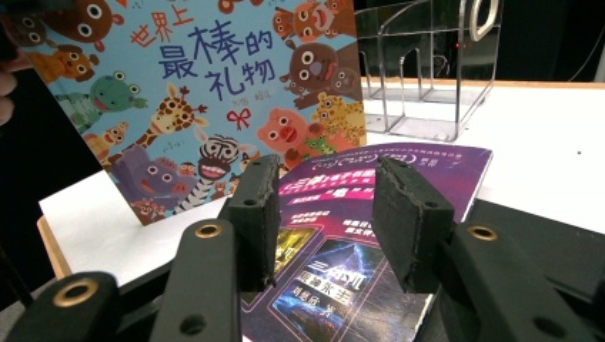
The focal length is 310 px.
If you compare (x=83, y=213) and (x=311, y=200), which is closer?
(x=311, y=200)

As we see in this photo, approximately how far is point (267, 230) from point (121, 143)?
0.855 ft

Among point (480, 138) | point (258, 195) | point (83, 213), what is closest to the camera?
point (258, 195)

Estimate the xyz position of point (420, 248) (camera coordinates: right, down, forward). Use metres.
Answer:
(0.028, 0.019, 0.074)

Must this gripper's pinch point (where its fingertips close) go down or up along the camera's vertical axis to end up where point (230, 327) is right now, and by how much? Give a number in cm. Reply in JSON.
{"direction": "down", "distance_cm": 1.7}

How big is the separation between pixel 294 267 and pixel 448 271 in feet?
0.386

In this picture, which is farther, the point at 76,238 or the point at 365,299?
the point at 76,238

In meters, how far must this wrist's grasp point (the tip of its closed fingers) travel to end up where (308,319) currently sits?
0.073

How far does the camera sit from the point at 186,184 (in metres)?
0.319

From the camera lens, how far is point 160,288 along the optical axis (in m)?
0.070

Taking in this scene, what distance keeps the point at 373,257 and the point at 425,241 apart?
10.2 cm

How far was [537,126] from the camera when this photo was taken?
32.0 centimetres

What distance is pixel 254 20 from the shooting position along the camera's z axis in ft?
0.875

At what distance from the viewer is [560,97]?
14.12 inches

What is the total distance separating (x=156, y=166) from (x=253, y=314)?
202 mm

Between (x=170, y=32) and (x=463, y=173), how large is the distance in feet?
0.824

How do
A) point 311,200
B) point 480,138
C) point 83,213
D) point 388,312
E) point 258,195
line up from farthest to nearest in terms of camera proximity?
1. point 83,213
2. point 480,138
3. point 311,200
4. point 388,312
5. point 258,195

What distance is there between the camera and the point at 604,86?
0.364 m

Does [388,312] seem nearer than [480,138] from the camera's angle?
Yes

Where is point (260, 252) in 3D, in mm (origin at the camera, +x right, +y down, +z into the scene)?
(-10, 20, 76)

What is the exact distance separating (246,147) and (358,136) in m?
0.123

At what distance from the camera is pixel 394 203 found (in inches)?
3.37

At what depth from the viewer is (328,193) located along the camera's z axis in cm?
23.9

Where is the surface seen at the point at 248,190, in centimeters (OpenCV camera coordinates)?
(-1.4, 0.5, 8.2)

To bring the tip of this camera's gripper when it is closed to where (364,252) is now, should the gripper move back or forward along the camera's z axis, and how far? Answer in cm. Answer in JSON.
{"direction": "forward", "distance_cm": 6.1}

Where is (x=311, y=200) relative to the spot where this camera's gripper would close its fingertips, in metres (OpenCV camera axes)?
(-0.001, 0.016, 0.126)

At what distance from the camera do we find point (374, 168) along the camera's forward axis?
0.245 metres
